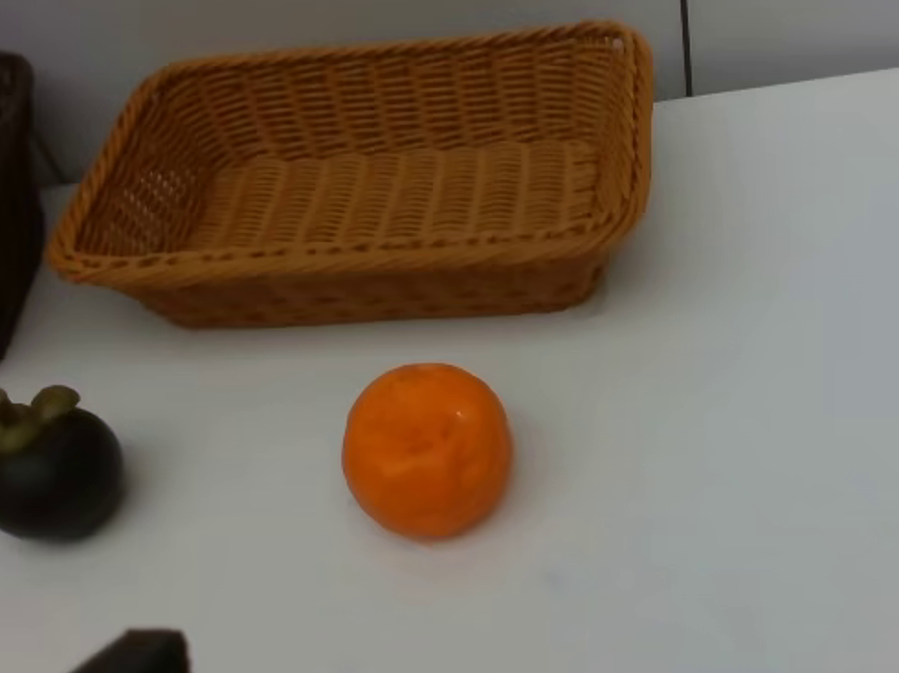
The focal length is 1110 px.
- Disregarding distance from the camera, which is smaller: the orange near (426, 444) or the light orange-tan basket near (459, 176)?
- The orange
- Picture-wise, is the orange near (426, 444) up or down from the light orange-tan basket near (459, 176)?
- Down
- Destination is the light orange-tan basket near (459, 176). Moving the orange near (426, 444) there: closer to the camera or farther from the camera?
- Farther
